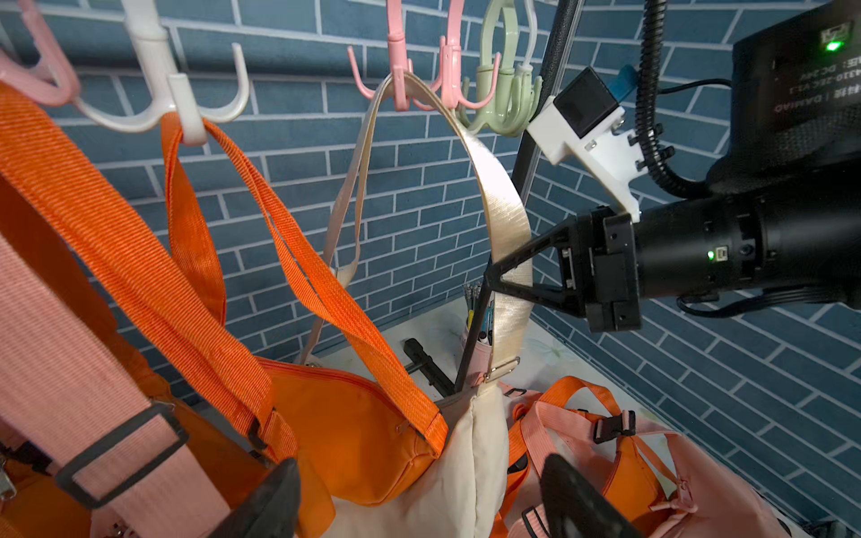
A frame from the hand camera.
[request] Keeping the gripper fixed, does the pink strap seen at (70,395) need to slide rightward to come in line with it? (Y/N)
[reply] Y.
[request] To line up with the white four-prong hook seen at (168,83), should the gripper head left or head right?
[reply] left
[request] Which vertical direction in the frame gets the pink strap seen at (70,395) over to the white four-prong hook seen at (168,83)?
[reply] up
